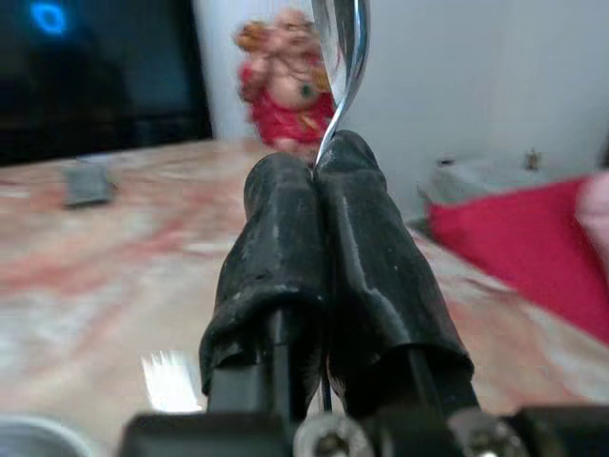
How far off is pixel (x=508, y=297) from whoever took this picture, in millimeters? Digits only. 306
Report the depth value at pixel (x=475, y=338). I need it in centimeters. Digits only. 26.6
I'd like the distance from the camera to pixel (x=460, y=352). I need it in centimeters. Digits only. 7.1
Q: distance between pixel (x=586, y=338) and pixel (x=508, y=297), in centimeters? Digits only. 5.8
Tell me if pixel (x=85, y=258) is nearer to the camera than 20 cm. no
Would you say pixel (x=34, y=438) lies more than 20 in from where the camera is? no
